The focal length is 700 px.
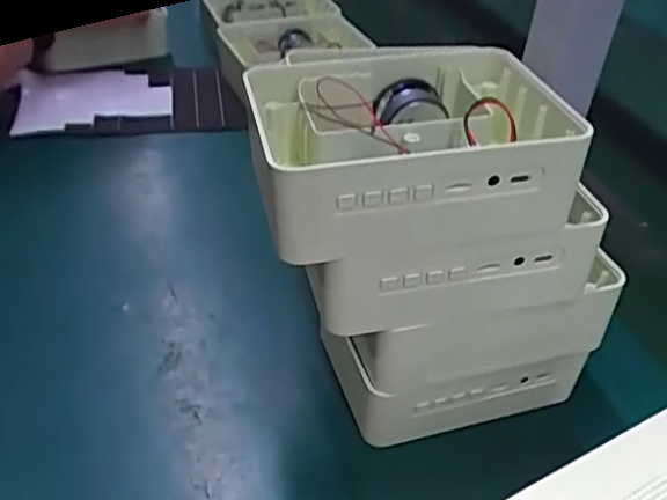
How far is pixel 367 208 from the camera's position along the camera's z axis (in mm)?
292

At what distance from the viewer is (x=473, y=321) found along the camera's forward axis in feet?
1.15

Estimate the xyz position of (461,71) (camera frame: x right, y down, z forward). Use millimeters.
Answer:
(67, -93, 363)

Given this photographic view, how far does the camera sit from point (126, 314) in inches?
18.96

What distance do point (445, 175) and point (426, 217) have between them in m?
0.02

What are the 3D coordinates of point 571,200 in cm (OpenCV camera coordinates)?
(10.8, -2.2, 31.7)

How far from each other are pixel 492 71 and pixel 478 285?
0.12 m

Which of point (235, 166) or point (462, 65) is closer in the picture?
point (462, 65)

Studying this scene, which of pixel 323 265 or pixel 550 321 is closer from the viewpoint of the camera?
pixel 323 265

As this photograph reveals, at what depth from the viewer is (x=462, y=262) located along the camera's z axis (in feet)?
1.05

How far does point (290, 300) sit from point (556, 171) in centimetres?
22.0

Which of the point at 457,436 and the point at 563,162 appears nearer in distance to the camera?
the point at 563,162

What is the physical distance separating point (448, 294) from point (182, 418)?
182mm

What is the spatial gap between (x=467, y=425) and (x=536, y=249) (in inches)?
5.24

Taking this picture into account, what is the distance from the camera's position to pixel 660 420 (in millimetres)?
287

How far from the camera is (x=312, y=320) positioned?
46.0 cm

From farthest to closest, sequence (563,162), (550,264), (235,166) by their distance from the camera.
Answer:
(235,166)
(550,264)
(563,162)

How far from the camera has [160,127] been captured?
67.8 cm

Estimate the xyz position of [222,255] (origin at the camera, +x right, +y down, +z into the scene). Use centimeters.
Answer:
(-7.8, 0.4, 49.4)

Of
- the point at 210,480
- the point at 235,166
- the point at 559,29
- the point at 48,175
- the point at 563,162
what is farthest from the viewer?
the point at 48,175

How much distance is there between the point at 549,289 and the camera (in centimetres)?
35.1

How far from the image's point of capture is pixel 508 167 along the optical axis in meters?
0.30

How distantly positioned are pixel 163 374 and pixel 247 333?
5.8 centimetres
